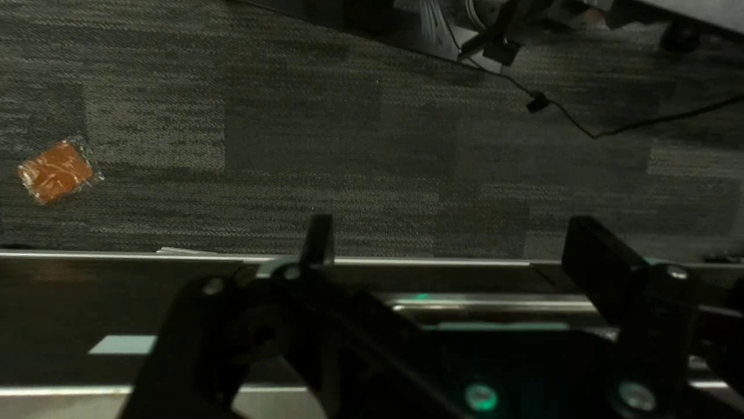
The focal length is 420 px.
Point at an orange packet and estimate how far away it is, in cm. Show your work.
Location: (56, 171)
Edges: (26, 189), (89, 156)
Size in pixels = √((89 - 26)² + (189 - 156)²) = 71 px
Real size ≈ 15.3 cm
Distance from the camera = focal length · real size / size in pixels = 420 · 15.3 / 71 = 90.5 cm
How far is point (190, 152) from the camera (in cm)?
88.1
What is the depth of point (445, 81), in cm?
86.9
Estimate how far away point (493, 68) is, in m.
0.856
